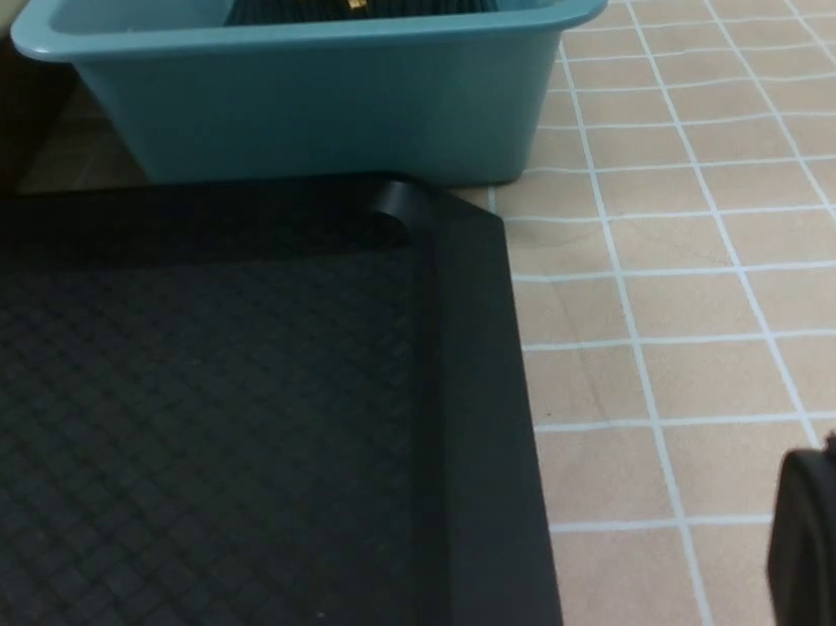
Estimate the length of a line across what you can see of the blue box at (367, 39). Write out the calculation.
Physical span ~ 20.1 cm
Endpoints: (14, 39), (559, 39)
Span in the image = 559 - 14 = 545 px
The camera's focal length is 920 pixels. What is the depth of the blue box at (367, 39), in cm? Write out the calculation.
Depth = focal length * physical span / span in the image = 920 * 20.1 / 545 = 33.9 cm
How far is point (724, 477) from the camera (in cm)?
28.6
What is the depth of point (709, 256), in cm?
37.7
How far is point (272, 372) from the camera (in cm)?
32.1
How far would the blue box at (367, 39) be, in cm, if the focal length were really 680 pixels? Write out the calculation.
Depth = focal length * physical span / span in the image = 680 * 20.1 / 545 = 25.1 cm
